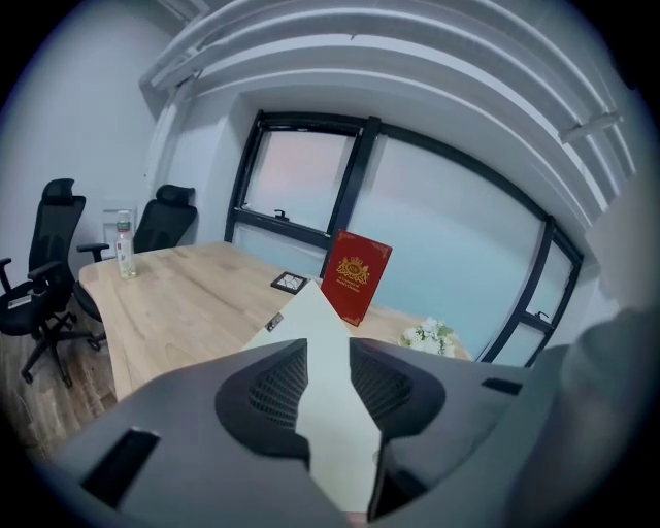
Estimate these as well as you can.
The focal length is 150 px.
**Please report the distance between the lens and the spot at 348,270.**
about 47.7 cm

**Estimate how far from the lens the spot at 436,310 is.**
about 101.9 cm

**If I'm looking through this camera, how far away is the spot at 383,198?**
about 95.9 cm

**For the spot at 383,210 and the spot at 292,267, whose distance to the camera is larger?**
the spot at 292,267

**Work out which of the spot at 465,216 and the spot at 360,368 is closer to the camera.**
the spot at 360,368

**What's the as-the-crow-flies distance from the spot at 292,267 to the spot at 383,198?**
about 81.6 cm

